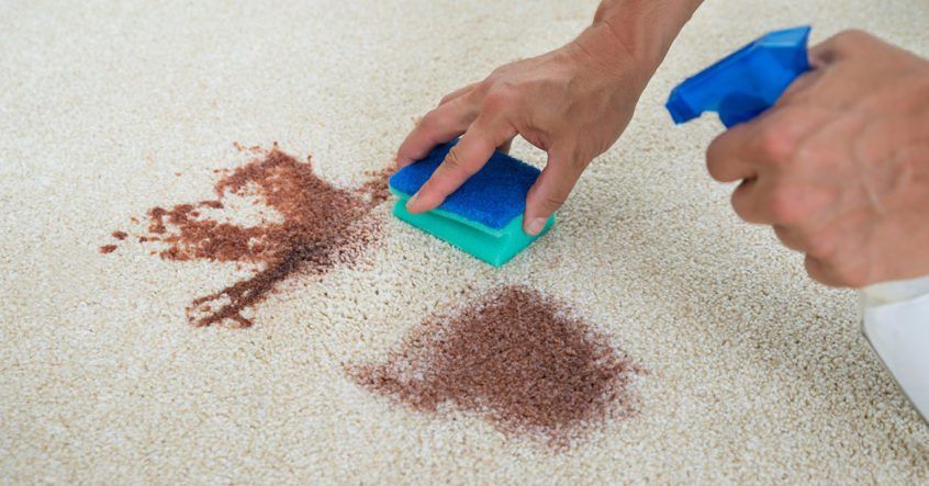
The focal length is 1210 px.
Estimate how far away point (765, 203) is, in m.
0.565
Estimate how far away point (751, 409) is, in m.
0.642
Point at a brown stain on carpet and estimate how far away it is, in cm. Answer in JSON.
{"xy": [510, 368], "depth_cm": 65.3}
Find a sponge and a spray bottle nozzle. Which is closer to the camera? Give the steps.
Sponge: at (473, 206), depth ≈ 69.3 cm
Spray bottle nozzle: at (743, 79), depth ≈ 56.6 cm
Comparison: 56.6 < 69.3
Closer to the camera: spray bottle nozzle
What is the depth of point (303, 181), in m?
0.770
